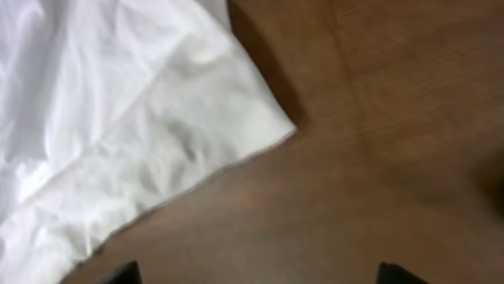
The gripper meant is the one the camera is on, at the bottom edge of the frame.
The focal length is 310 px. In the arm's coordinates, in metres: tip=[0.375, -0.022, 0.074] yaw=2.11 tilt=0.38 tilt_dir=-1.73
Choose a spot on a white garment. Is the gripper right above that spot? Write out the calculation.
White garment: pixel (121, 100)
Spot straight below the gripper: (311, 198)
Gap right in the image ≈ -0.130 m
Gap up in the image ≈ 0.056 m
Image right, in the arm's axes = (cos(yaw), sin(yaw)) = (cos(2.11), sin(2.11)) = (-0.513, 0.858)
Image up, in the arm's axes = (-sin(yaw), cos(yaw)) = (-0.858, -0.513)
Move = gap right × image right + gap up × image up = -0.130 × (-0.513, 0.858) + 0.056 × (-0.858, -0.513) = (0.019, -0.140) m
New position = tip + move = (0.375, -0.022) + (0.019, -0.140) = (0.394, -0.162) m
Distance to move = √(0.019² + (-0.140)²) = 0.141 m
Lined up (within 0.02 m)? 0.141 ≥ 0.02, so no
